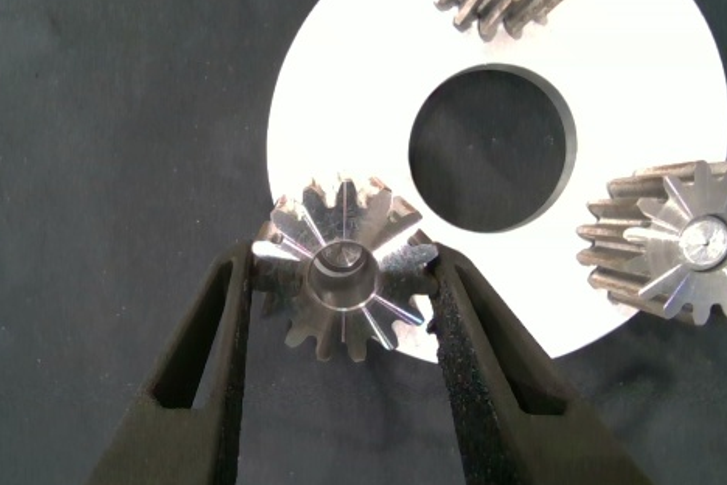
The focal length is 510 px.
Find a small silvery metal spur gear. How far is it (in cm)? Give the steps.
Position in the image: (344, 258)
Edges: (308, 187), (383, 346)
Size in pixels = sqrt((383 - 308)^2 + (346 - 187)^2) = 176 px
True size: about 4.1 cm
Distance from the camera = focal length * true size / size in pixels = 510 * 4.1 / 176 = 11.9 cm
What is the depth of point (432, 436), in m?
0.176
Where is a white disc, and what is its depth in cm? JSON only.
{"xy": [623, 62], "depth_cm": 14.7}
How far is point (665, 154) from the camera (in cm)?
14.9
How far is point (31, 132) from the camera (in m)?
0.168
